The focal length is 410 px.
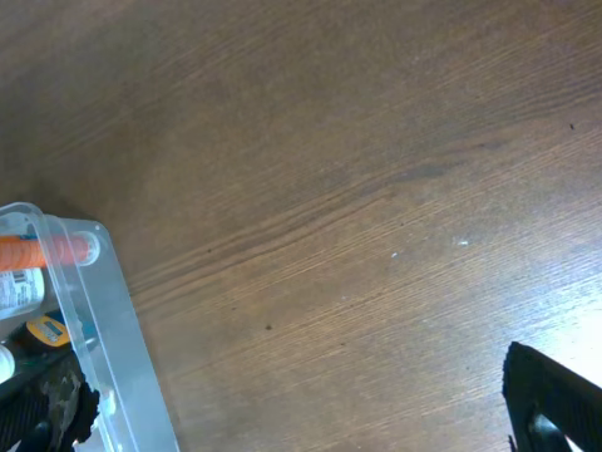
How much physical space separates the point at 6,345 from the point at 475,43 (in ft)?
1.469

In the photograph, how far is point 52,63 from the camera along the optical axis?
392mm

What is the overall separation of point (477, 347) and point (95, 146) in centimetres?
39.3

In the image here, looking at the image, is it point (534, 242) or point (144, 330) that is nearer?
point (534, 242)

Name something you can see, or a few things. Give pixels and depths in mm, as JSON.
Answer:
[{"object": "container", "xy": [118, 339], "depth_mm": 340}]

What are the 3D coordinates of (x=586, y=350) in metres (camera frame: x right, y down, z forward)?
(0.227, 0.100, 0.336)

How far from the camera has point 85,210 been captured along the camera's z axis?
0.388 m

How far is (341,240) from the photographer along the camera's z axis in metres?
0.358

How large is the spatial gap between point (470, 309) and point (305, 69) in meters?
0.249

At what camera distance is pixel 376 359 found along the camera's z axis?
0.356 metres

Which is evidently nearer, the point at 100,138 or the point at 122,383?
the point at 122,383

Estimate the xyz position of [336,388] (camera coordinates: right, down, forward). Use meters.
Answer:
(0.031, 0.143, 0.360)

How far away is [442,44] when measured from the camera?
0.346m

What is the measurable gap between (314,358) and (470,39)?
302 millimetres

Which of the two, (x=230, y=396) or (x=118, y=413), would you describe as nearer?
(x=118, y=413)

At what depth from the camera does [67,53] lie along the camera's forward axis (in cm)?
38.9

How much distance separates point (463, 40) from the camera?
13.56 inches

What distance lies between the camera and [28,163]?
39.6 centimetres
